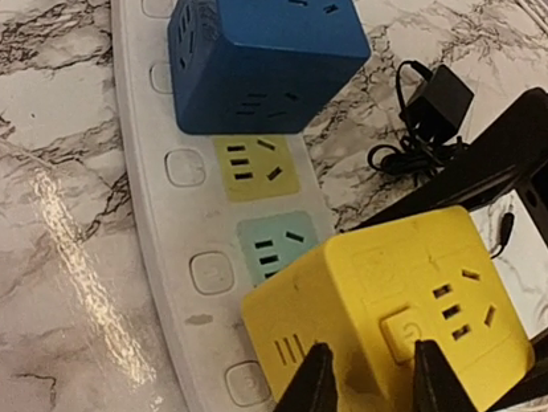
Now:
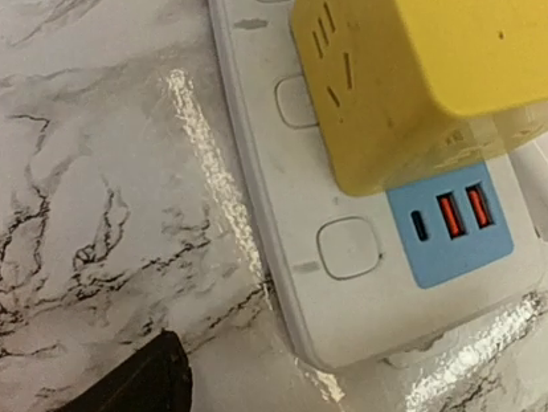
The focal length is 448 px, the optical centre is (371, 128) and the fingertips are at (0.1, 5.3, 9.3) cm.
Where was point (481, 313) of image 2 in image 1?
out of view
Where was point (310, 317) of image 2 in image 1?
out of view
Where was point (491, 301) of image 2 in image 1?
out of view
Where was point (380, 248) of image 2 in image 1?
out of view
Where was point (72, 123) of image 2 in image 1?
[78, 380]
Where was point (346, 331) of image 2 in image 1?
out of view
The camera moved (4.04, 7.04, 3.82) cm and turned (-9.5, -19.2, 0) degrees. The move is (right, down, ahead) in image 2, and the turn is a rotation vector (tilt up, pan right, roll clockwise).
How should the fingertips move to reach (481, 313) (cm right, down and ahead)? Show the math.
Same point in image 1: out of view, so can't triangulate
Estimated depth ≈ 11.7 cm
Right of the camera ≈ 3.1 cm
Down from the camera ≈ 5.2 cm
Offset = (right, down, depth) - fingertips = (3.1, 5.2, 11.7) - (0.1, 5.3, 9.3) = (3.0, -0.1, 2.4) cm
If I closed now, would that point be between the fingertips? no
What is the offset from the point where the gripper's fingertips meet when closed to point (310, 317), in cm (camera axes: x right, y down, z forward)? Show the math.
Same point in image 1: out of view, so can't triangulate
Estimated depth ≈ 10.2 cm
Right of the camera ≈ -1.5 cm
Down from the camera ≈ 4.6 cm
Offset = (right, down, depth) - fingertips = (-1.5, 4.6, 10.2) - (0.1, 5.3, 9.3) = (-1.6, -0.7, 0.9) cm
If I closed now, would that point be between the fingertips? maybe
